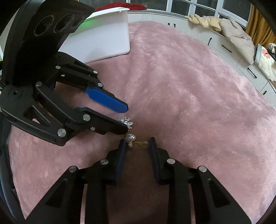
[request] Which is the far one, pixel [78, 48] or the silver heart charm at [130, 138]?
[A] pixel [78, 48] [B] the silver heart charm at [130, 138]
[reply] A
[request] Which has more distance from the camera: pixel [180, 140] or pixel [129, 50]?
[A] pixel [129, 50] [B] pixel [180, 140]
[reply] A
[request] Looking at this photo, what's the depth of pixel [175, 147]?
[A] 10.2cm [B] 4.8cm [C] 2.3cm
[reply] A
[request] What is the true 3D distance from pixel [162, 161] to the silver heart charm at [130, 138]?
[A] 3.2cm [B] 4.5cm
[reply] B
